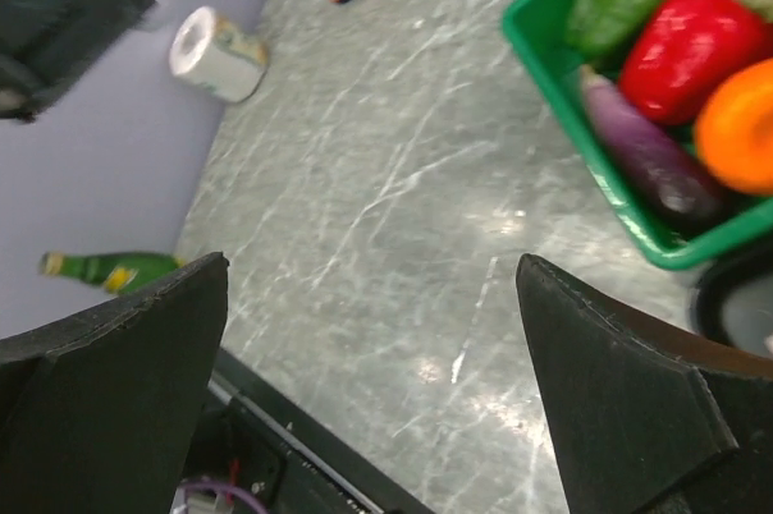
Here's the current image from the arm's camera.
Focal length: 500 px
teleop check: sideways distance from claw to the black tray at 740,306, in millimetres? Roughly is fine.
Answer: Estimate: 228 mm right.
Depth estimate for the black tray at 740,306, please. [millimetres] Roughly is fine.
Answer: The black tray at 740,306 sits about 317 mm away.
